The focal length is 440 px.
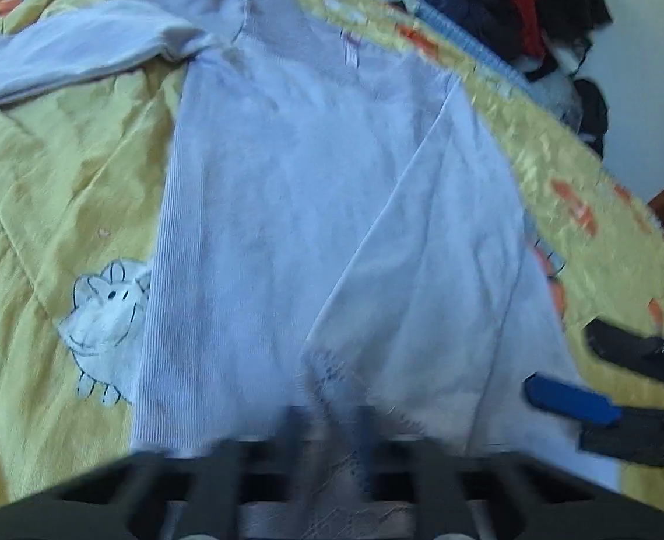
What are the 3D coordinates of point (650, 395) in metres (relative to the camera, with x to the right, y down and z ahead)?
(0.325, 0.118, 0.344)

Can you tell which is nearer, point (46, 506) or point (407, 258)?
point (46, 506)

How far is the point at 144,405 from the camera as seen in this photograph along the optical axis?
130 mm

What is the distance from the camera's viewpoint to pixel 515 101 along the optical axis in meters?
0.695

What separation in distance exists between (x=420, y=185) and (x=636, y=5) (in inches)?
88.48

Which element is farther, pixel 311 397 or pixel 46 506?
pixel 311 397

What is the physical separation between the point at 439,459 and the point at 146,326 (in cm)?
11.1

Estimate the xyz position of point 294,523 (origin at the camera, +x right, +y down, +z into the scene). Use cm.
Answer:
(-1.3, 8.5, 13.0)

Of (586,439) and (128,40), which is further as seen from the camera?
(128,40)

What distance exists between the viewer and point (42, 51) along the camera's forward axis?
0.664 feet

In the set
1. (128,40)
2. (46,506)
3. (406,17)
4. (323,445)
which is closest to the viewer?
(46,506)

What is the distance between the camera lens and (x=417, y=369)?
20.3 cm

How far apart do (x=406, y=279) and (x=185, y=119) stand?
0.498 ft

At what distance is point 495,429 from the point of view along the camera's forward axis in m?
0.208

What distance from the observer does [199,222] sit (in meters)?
0.184

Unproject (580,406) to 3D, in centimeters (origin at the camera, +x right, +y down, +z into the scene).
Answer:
(12.5, 6.5, 18.6)

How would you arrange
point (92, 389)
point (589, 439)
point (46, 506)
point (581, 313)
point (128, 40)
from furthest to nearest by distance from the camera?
point (581, 313)
point (128, 40)
point (589, 439)
point (92, 389)
point (46, 506)

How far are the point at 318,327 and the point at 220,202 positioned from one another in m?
0.074

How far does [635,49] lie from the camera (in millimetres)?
1586

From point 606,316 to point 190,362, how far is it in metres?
0.398

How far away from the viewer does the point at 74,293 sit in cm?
14.5

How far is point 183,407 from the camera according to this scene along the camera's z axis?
0.138 metres

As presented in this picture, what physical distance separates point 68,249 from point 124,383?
2.36 inches
